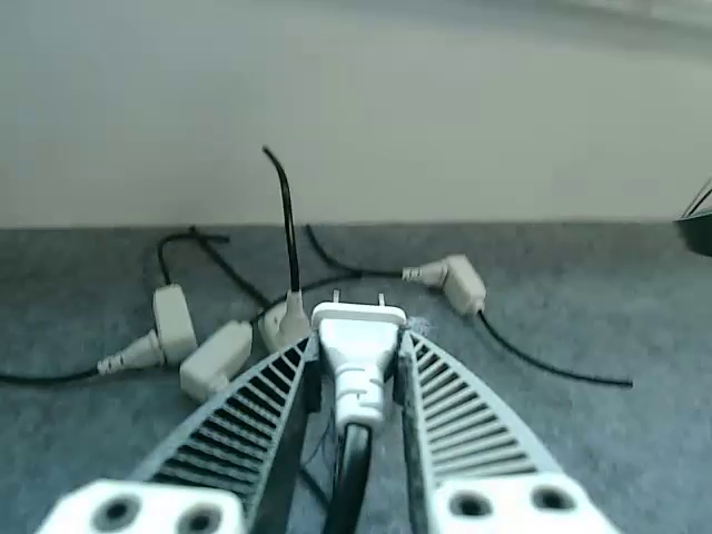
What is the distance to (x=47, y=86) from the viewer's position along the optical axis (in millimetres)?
376

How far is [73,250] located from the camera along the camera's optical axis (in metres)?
0.415

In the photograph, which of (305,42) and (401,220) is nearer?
(305,42)

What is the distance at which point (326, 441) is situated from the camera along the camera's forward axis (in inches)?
12.09

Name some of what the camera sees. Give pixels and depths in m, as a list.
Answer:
- white two-prong plug (356, 335): 0.128 m
- pale back wall (356, 100): 0.447 m

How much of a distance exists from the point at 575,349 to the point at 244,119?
1.104 feet

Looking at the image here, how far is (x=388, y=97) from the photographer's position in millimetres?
454

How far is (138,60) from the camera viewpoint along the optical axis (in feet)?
1.253

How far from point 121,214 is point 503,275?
357 mm

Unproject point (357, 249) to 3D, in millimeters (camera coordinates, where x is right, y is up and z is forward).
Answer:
(3, 16, 480)

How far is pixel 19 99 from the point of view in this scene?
0.376 meters

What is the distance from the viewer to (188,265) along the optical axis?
424 millimetres

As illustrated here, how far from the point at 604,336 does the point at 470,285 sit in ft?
0.406

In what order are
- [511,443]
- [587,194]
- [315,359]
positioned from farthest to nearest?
1. [587,194]
2. [315,359]
3. [511,443]

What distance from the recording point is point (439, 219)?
21.81 inches

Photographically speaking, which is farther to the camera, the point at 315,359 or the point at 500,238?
the point at 500,238

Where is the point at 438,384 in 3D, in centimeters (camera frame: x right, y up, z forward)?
(1.8, -2.5, 10.6)

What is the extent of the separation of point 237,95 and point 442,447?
38.8 centimetres
